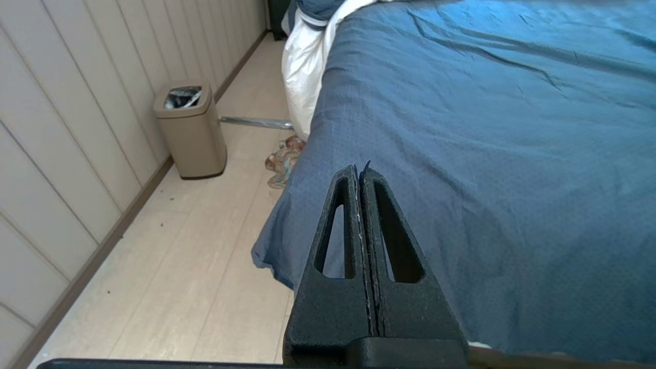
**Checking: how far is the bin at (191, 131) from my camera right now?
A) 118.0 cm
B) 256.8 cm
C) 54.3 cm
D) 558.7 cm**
A

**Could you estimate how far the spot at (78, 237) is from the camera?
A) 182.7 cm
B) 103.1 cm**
B

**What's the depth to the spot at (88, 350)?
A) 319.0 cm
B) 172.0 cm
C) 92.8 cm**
C

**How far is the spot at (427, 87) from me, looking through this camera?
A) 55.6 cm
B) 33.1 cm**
A

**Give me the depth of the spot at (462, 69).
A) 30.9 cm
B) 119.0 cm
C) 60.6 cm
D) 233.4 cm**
C

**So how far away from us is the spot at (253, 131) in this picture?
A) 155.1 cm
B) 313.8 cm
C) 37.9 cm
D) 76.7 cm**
A

